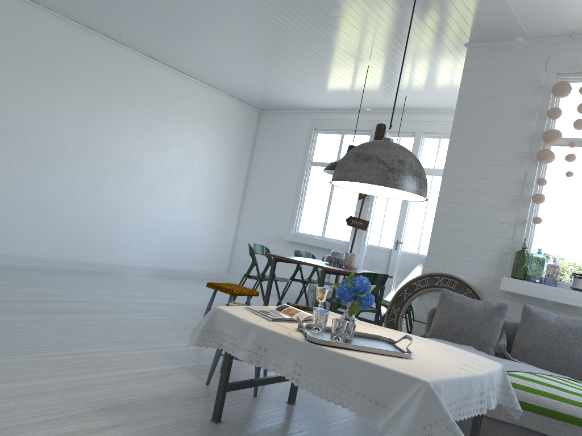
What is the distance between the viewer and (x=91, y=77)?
774 centimetres

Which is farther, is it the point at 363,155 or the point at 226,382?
the point at 226,382

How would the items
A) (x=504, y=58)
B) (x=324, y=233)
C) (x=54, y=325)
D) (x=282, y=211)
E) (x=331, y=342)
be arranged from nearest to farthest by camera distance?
(x=331, y=342)
(x=54, y=325)
(x=504, y=58)
(x=324, y=233)
(x=282, y=211)

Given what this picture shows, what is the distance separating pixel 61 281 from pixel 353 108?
5.63 metres

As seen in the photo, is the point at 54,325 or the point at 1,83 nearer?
the point at 54,325

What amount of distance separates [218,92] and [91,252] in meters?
3.86

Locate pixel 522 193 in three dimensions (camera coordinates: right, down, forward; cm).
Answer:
(232, -34, 505)

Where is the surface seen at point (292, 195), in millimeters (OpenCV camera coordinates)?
(28, -619, 9872)

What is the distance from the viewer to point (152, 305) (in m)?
6.37

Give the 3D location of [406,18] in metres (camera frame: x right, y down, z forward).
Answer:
(1.21, -2.18, 5.26)

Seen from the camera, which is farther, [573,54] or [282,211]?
[282,211]

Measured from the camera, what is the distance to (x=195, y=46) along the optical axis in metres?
7.47

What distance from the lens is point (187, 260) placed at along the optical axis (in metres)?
9.76

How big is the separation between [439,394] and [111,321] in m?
3.80

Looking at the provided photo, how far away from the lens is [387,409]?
7.57 feet

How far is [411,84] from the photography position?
7265 millimetres

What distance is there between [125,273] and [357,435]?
630 centimetres

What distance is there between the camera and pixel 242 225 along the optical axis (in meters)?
10.6

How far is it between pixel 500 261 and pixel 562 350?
117cm

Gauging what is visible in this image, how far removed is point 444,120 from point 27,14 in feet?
20.8

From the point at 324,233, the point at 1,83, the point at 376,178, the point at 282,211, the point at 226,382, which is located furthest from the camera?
the point at 282,211

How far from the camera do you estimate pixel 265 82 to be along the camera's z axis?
338 inches

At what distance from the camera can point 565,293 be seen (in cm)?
456
